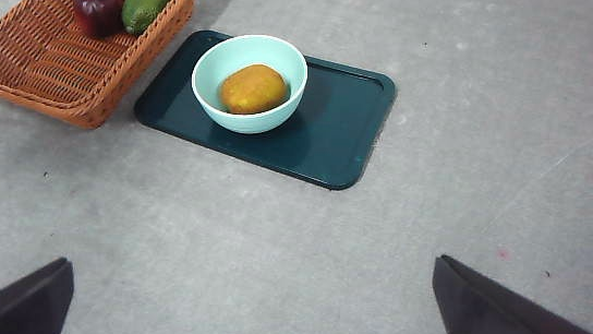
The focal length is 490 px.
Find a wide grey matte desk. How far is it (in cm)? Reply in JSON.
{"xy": [222, 264], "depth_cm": 44.6}
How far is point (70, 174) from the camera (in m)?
0.52
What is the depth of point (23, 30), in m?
0.61
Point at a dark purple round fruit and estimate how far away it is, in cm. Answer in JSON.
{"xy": [96, 8], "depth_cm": 59.1}
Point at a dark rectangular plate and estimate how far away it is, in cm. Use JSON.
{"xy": [343, 129], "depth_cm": 52.4}
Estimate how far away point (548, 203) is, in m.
0.46
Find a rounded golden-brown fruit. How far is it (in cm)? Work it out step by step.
Position in the image: (254, 87)
Edges: (221, 104), (282, 77)
Size in pixels = √((282 − 221)² + (104 − 77)²) = 67 px
Actual size ≈ 7.1 cm
Distance = focal length × actual size / size in pixels = 490 × 7.1 / 67 = 51.9 cm
